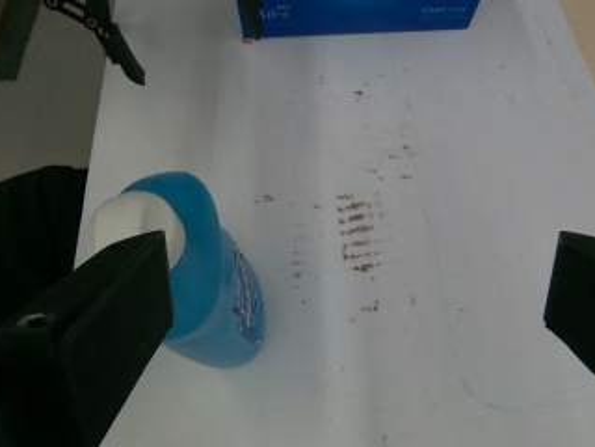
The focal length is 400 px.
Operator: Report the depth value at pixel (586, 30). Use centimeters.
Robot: It's roughly 42.3 centimeters from the lens.
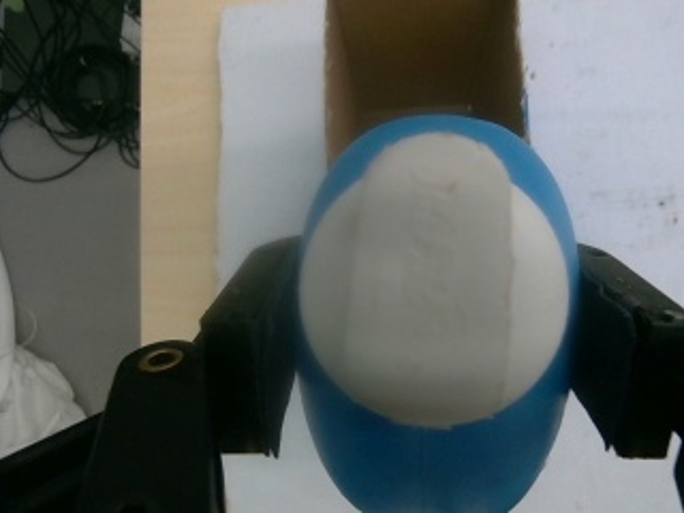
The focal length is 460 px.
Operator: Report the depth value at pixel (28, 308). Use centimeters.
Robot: It's roughly 113.8 centimeters from the lens.
